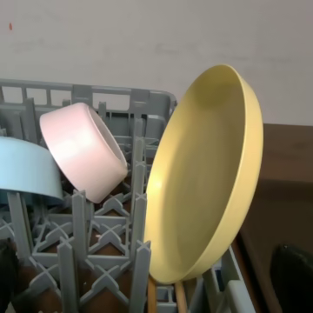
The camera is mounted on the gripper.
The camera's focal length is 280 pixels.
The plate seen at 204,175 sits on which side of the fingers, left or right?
right

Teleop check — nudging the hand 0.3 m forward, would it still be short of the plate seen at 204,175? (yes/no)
no

